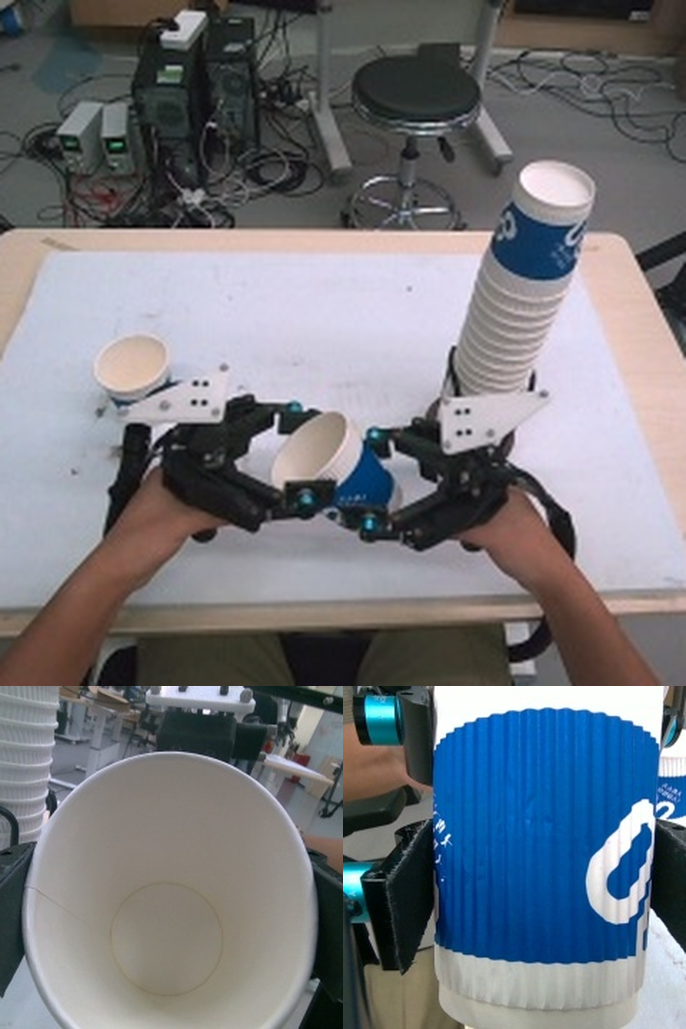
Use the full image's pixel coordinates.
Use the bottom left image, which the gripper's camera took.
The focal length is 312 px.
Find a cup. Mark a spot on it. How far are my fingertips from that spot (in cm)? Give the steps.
Where the fingertips would meet: pixel (153, 877), depth ≈ 11.4 cm
Cup: pixel (168, 863), depth ≈ 10.6 cm
Forward = object depth − fingertip depth = 10.6 − 11.4 = -0.8 cm
Right of the fingertips ≈ 0.4 cm
Down from the fingertips ≈ -0.5 cm
Total distance = √(forward² + right² + down²) = √((-0.8)² + 0.4² + (-0.5)²) = 1.0 cm
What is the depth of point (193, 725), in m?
0.160
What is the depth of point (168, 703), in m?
0.160
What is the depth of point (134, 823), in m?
0.101
